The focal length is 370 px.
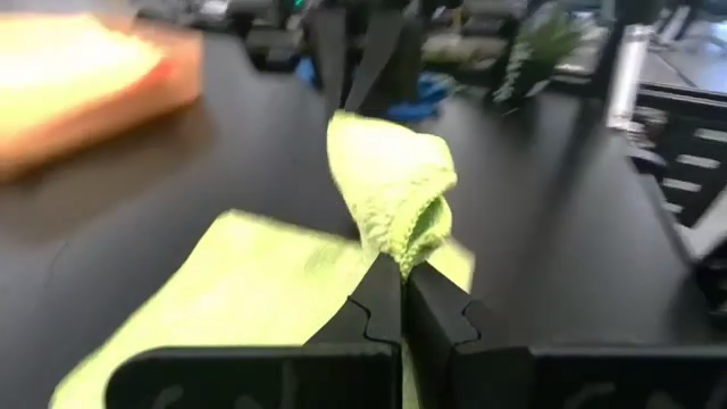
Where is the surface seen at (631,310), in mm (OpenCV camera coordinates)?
(169, 65, 232)

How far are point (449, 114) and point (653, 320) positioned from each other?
12.24 inches

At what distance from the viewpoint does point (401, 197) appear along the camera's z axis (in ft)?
0.347

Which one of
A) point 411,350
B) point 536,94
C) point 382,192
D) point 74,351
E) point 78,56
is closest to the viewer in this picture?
point 411,350

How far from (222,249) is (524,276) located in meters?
0.206

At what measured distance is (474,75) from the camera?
0.841ft

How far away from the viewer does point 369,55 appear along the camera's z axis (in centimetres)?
21.0

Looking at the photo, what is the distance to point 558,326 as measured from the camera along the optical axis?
0.219 m

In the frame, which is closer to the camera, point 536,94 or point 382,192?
point 382,192

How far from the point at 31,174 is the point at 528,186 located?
0.429 metres

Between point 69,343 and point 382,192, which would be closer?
point 382,192

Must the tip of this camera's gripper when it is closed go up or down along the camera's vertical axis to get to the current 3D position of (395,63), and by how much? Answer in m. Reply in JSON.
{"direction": "up", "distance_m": 0.106}

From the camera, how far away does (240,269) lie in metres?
0.233

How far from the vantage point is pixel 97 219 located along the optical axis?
0.263m

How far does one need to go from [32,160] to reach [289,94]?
0.880ft

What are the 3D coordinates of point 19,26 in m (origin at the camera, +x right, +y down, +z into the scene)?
(-0.369, -0.194, 0.389)

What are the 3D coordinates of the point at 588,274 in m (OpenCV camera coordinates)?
(0.156, 0.046, 0.256)

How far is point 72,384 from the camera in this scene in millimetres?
172

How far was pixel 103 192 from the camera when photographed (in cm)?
28.8

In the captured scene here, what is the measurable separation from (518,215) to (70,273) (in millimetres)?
320

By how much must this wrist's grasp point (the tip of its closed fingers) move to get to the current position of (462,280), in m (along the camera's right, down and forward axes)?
(0.054, 0.028, 0.132)

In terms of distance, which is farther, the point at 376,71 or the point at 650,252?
the point at 650,252

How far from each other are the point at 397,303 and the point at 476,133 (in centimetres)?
38.8

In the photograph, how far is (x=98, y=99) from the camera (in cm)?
34.8

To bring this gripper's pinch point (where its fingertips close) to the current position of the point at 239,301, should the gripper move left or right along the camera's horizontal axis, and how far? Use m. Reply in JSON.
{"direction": "left", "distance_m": 0.084}

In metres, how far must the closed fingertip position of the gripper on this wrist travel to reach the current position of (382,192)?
0.024

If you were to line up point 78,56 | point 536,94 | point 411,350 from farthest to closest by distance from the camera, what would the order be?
1. point 536,94
2. point 78,56
3. point 411,350
